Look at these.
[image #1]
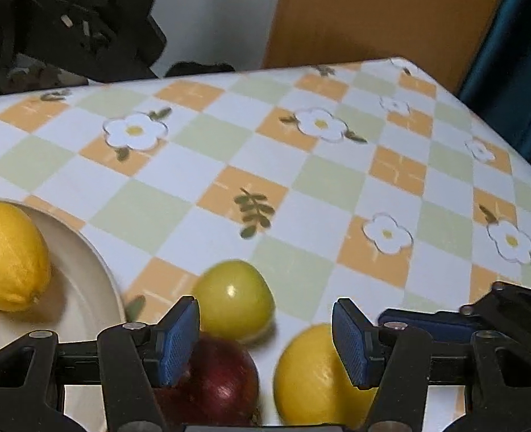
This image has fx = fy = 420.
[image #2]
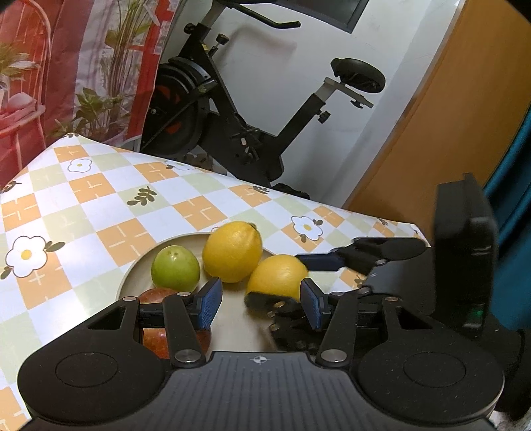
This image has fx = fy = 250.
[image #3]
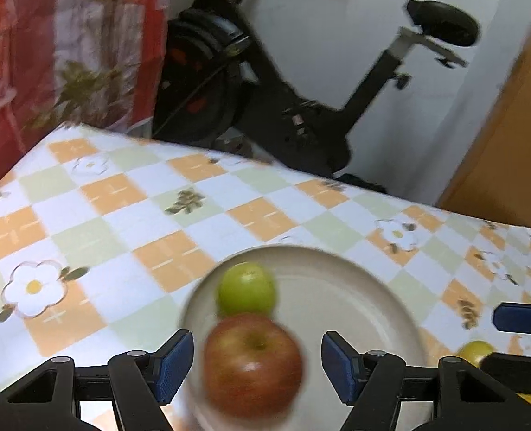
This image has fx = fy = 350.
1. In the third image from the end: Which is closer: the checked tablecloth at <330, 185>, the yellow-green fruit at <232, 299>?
the yellow-green fruit
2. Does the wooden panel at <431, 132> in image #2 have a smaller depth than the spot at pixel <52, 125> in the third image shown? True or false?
true
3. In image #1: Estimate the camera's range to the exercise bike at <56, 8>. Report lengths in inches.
25.1 inches
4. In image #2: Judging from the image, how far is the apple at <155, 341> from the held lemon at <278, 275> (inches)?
4.4 inches
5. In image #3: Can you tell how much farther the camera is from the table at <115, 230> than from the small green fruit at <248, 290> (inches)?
2.6 inches
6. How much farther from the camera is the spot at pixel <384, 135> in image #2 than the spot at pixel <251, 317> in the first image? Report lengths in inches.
27.4 inches
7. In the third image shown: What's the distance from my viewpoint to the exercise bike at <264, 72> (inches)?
38.0 inches
